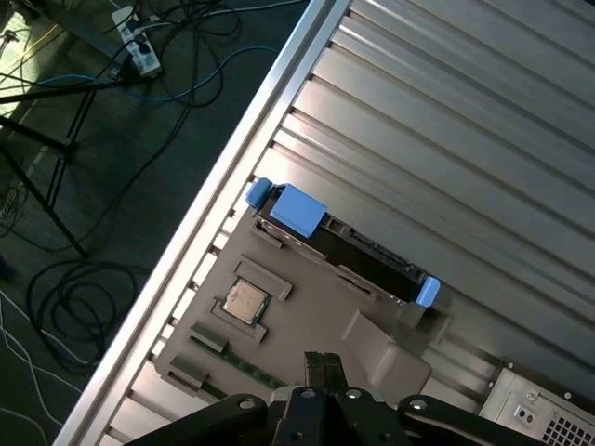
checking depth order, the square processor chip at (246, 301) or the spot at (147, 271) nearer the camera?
square processor chip at (246, 301)
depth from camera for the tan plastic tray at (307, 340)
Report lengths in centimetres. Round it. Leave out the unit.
35
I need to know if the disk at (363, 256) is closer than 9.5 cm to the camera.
no
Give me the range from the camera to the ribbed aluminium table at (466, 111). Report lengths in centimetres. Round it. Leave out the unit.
37
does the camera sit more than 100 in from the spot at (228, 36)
no
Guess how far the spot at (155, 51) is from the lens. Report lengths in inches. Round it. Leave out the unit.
47
